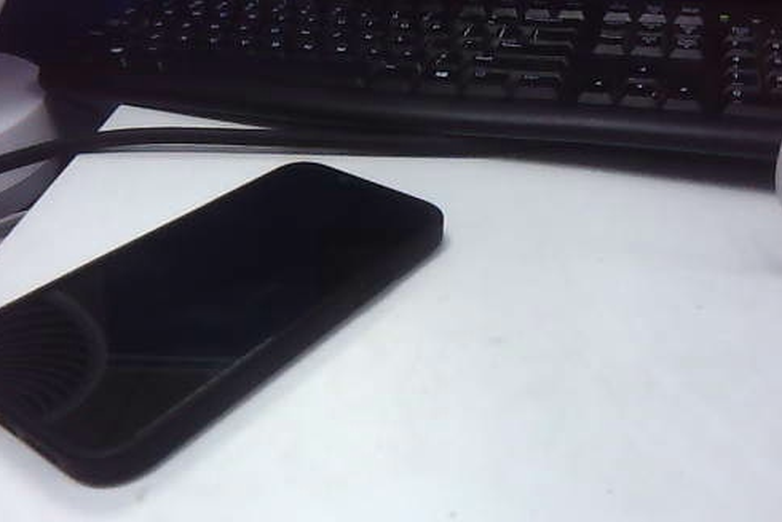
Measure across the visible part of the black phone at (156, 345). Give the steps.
Real size ~ 16.7 cm
Edges: (4, 425), (428, 204)
Size in the image = sqrt((428 - 4)**2 + (425 - 204)**2) = 478 px
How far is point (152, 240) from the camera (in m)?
0.27
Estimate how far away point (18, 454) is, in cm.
19.8
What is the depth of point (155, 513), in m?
0.18
